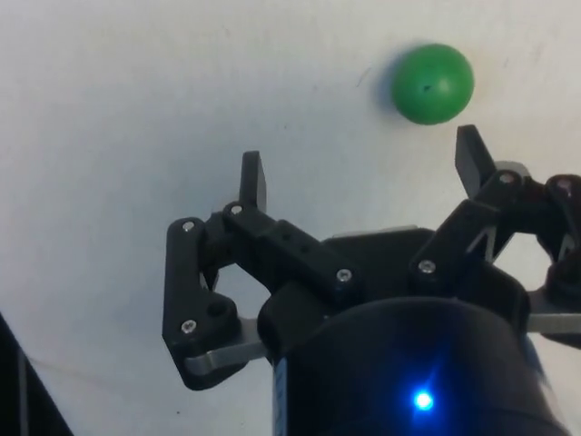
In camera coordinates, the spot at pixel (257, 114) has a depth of 34.7 centimetres.
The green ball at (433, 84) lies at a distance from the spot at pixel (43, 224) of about 29.2 centimetres.
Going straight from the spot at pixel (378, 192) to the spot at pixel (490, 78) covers 10.0 centimetres.
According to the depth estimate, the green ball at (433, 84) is 29.2 centimetres from the camera.
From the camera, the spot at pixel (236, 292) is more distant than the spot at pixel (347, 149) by 8.6 centimetres.
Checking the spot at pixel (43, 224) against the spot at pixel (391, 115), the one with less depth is the spot at pixel (391, 115).
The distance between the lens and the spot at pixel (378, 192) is 38.0 centimetres.
